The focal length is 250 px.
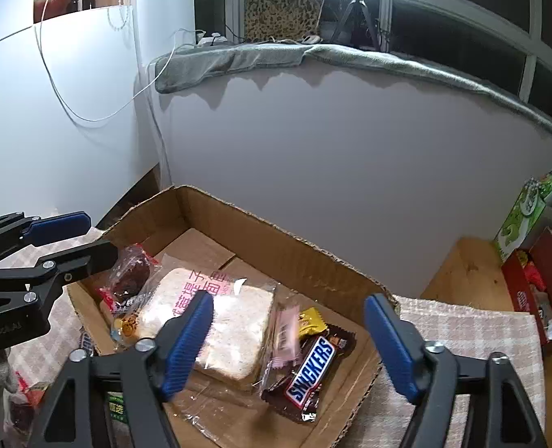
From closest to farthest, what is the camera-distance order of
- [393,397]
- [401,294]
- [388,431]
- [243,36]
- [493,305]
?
[388,431]
[393,397]
[493,305]
[401,294]
[243,36]

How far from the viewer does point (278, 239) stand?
21.7 centimetres

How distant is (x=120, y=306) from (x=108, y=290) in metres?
0.032

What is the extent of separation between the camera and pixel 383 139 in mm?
519

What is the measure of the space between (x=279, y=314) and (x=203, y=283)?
6.5 cm

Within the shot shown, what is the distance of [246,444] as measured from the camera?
13.0 cm

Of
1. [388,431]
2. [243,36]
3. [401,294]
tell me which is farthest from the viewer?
[243,36]

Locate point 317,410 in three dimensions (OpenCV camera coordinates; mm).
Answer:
(30, 140, 149)

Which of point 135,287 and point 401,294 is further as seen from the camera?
point 401,294

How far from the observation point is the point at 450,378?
1.98 inches

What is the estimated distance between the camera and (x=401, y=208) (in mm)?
620

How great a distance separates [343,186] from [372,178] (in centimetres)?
7.9

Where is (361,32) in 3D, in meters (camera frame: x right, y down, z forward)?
(0.355, -0.835, 0.809)

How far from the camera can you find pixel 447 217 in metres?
0.594

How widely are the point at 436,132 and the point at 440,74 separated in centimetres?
14.2

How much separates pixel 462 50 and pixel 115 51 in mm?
1418

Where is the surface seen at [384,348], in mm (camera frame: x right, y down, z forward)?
(43, 50, 84)

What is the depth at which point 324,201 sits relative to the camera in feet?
2.203

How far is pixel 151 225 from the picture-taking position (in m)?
0.261

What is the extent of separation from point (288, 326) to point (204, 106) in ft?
1.911

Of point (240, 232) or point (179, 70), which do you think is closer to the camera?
point (240, 232)

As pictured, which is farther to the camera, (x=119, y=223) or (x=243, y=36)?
(x=243, y=36)

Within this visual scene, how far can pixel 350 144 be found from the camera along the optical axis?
0.550 meters
